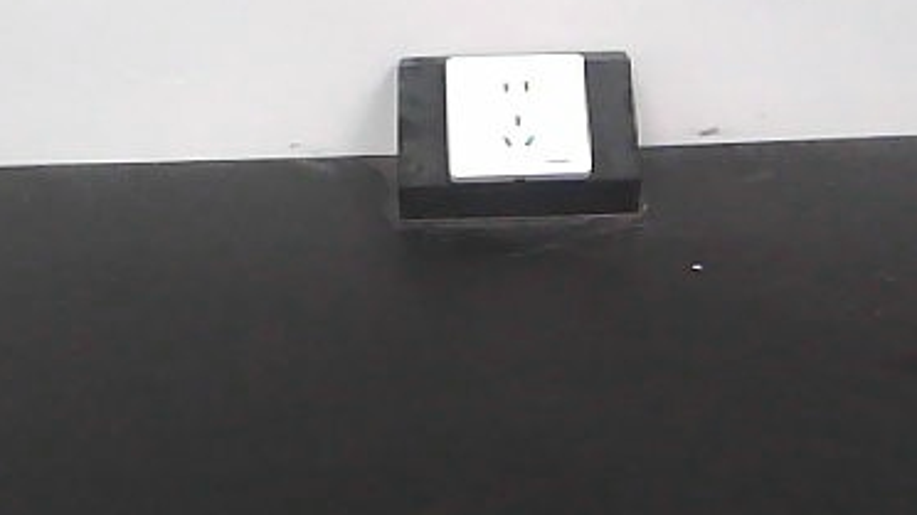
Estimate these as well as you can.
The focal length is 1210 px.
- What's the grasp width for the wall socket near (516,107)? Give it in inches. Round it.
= 3
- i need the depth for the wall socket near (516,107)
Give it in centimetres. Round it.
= 74
